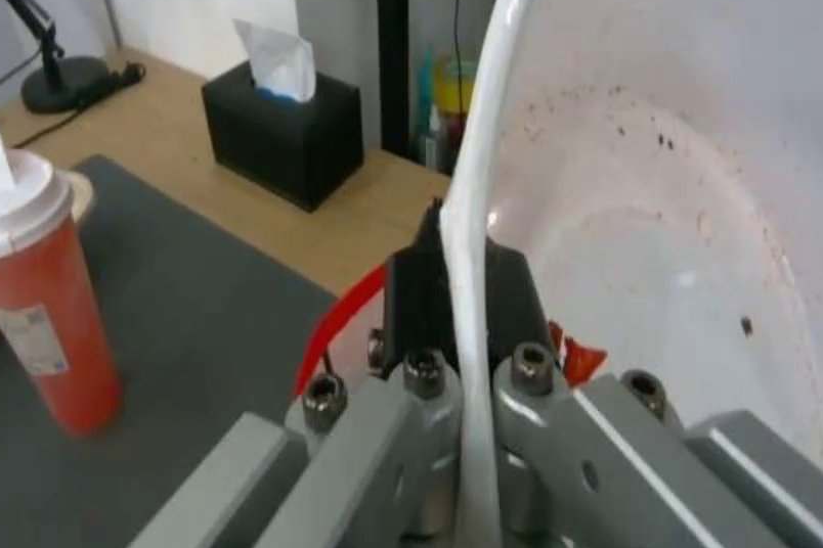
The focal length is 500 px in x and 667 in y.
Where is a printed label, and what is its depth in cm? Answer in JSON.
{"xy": [28, 327], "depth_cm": 39.8}
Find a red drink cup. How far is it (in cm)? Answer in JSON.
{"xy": [3, 225], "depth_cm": 36.2}
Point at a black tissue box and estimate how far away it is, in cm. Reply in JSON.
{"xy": [294, 148], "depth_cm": 64.7}
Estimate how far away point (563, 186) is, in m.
0.179
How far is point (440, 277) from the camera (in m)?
0.119
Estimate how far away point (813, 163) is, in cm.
17.4
